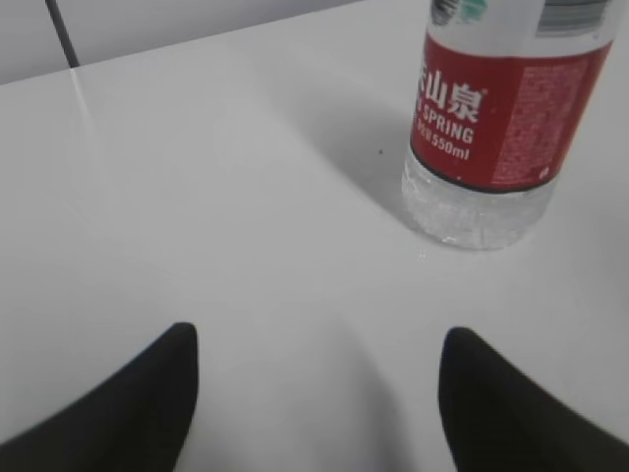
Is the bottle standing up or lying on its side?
The bottle is standing upright.
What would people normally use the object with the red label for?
It is normally used for holding drinking water.
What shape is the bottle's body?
It is roughly cylindrical.
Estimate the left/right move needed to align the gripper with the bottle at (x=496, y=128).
51 mm to the right.
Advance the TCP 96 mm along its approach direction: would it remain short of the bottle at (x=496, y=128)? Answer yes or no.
No.
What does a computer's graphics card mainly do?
It mainly processes and renders images for display on a screen.
